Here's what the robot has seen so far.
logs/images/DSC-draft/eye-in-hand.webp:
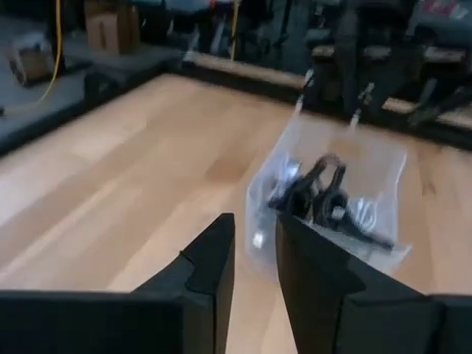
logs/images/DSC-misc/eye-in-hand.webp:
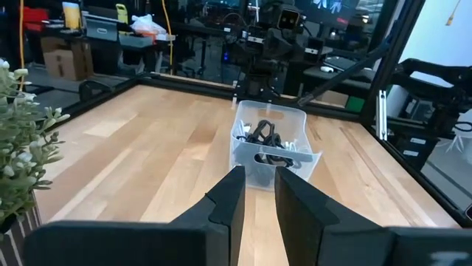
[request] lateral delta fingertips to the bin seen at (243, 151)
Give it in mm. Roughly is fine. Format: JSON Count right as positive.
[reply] {"right_mm": -2}
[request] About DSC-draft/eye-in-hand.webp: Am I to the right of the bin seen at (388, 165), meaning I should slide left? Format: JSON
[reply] {"answer": false}
